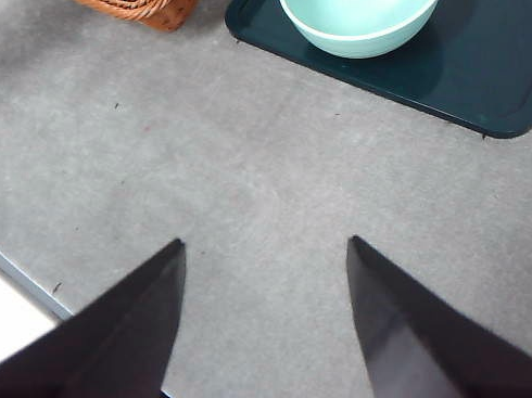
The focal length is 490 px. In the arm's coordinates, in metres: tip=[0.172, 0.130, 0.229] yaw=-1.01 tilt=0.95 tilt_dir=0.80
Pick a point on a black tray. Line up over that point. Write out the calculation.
Black tray: at (483, 66)
Where the gripper would land: (370, 356)
Gap right in the image ≈ 0.102 m
Gap up in the image ≈ 0.190 m
Image right, in the arm's axes = (cos(yaw), sin(yaw)) = (cos(-1.01), sin(-1.01)) = (0.532, -0.847)
Image up, in the arm's axes = (-sin(yaw), cos(yaw)) = (0.847, 0.532)
Move = gap right × image right + gap up × image up = 0.102 × (0.532, -0.847) + 0.190 × (0.847, 0.532) = (0.215, 0.015) m
Goal = tip + move = (0.172, 0.130) + (0.215, 0.015) = (0.387, 0.145) m
Distance to move = √(0.215² + 0.015²) = 0.216 m
Lined up already (within 0.02 m)? 0.216 ≥ 0.02, so no
